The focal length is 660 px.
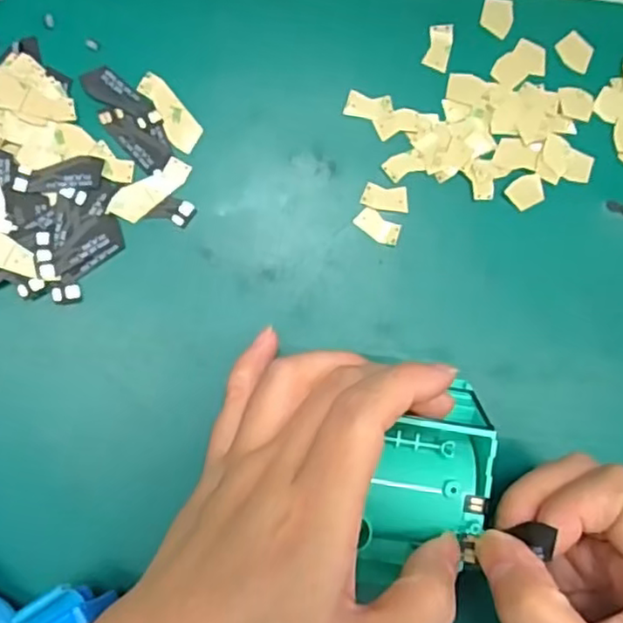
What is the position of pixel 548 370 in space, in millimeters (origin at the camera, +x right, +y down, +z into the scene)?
(105, 26, 291)

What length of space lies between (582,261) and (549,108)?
0.231 ft

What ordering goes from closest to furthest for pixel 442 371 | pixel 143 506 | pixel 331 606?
1. pixel 331 606
2. pixel 442 371
3. pixel 143 506

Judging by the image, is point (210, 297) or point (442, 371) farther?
point (210, 297)

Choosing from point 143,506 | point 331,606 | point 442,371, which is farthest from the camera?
point 143,506

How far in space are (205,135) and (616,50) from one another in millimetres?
192

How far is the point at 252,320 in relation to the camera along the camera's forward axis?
10.99 inches

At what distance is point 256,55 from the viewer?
0.293 m

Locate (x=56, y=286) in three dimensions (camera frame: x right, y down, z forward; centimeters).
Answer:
(-10.7, -1.0, 27.5)

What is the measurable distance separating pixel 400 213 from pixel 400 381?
97 mm

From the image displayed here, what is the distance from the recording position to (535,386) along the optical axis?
0.289 meters

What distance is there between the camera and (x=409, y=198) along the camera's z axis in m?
0.291

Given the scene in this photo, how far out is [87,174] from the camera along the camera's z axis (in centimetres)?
27.7

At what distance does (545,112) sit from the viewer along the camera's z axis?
0.970 feet

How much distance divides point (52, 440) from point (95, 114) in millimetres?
140

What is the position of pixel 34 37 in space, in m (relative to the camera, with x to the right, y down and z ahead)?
(-0.120, -0.119, 0.284)

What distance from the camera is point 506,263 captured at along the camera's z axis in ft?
0.957

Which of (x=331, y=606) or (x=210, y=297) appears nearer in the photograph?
(x=331, y=606)

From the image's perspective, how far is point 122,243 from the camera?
0.280 metres

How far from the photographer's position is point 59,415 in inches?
10.94

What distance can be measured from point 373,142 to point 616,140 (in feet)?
0.364

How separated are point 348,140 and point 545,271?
106 millimetres
